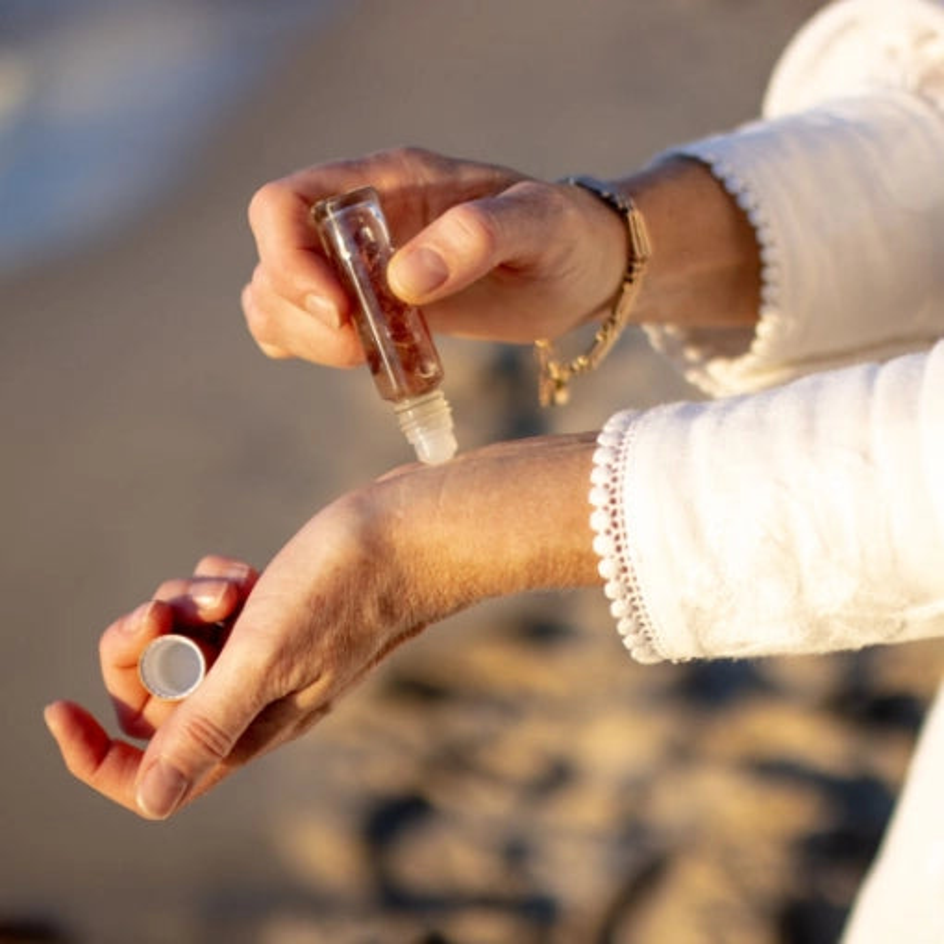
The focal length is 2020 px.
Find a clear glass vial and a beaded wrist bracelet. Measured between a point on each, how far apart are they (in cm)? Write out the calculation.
Clear glass vial: pixel (385, 321), depth ≈ 53.5 cm
Beaded wrist bracelet: pixel (619, 313), depth ≈ 60.6 cm
Gap across the image ≈ 6.7 cm
Depth gap = 60.6 - 53.5 = 7.1 cm
Distance = √(gap across the image² + depth gap²) = √(6.7² + 7.1²) = 9.8 cm
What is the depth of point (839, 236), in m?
0.592
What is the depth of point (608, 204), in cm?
58.8
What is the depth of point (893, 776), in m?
0.766
